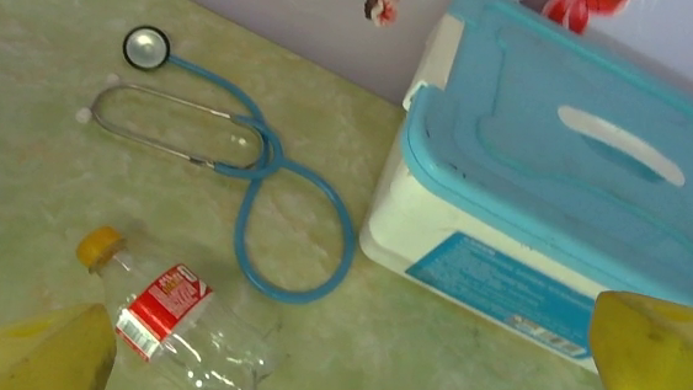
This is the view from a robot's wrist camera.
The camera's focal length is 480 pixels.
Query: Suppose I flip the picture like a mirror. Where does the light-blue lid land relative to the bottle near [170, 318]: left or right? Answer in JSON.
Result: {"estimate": "left"}
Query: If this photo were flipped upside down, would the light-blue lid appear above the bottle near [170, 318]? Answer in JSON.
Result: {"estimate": "no"}
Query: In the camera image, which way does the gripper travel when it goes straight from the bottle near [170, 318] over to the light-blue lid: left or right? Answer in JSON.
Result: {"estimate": "right"}
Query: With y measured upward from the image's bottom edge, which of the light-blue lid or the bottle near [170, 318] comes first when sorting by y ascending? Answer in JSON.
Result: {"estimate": "the bottle"}
